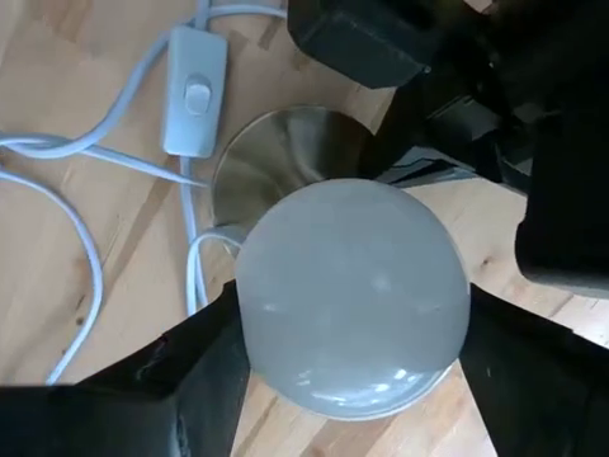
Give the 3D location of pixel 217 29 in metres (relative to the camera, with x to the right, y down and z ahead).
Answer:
(-0.046, -0.104, 0.217)

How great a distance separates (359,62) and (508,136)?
0.080 m

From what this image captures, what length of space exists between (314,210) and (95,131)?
188 mm

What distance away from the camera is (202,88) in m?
0.213

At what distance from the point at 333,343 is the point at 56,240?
224 millimetres

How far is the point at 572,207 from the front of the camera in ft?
0.351

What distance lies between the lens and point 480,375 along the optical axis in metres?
0.087

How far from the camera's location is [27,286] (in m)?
0.259

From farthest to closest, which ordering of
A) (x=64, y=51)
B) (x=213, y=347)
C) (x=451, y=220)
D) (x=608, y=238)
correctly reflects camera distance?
(x=451, y=220)
(x=64, y=51)
(x=608, y=238)
(x=213, y=347)

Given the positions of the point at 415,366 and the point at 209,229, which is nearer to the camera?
the point at 415,366

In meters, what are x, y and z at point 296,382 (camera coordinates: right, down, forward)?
(-0.002, 0.035, 0.092)

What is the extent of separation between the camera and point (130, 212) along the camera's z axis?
0.809 ft

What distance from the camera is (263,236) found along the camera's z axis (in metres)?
0.097

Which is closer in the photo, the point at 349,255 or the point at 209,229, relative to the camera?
the point at 349,255

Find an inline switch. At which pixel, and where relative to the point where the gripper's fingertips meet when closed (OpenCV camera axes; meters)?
(193, 107), offset (-0.071, -0.082, 0.107)

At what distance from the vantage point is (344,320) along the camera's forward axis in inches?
3.51

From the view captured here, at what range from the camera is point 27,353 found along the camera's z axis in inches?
10.80
